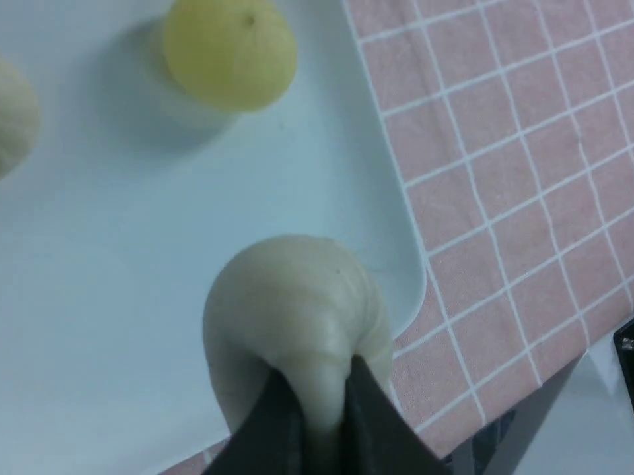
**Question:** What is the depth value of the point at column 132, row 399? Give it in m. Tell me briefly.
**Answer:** Maybe 0.220m.

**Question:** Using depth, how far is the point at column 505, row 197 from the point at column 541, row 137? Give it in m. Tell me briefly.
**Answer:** Roughly 0.052m in a straight line.

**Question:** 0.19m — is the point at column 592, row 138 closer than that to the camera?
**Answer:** No.

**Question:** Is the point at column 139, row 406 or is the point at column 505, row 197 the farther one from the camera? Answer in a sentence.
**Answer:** The point at column 505, row 197 is the more distant one.

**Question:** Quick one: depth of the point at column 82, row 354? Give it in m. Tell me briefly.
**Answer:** Roughly 0.212m from the viewpoint.

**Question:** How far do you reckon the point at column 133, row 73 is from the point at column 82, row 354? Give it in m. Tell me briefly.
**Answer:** Roughly 0.109m in a straight line.

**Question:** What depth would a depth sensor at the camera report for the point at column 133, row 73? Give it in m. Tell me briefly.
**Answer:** Roughly 0.232m.

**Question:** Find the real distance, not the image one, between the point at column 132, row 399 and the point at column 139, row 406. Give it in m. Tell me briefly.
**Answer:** About 0.004m.

